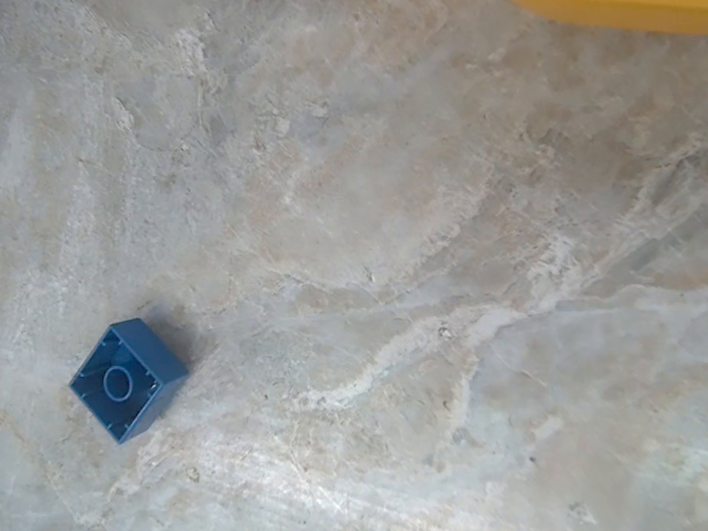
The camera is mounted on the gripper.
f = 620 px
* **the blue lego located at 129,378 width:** 3.8 cm
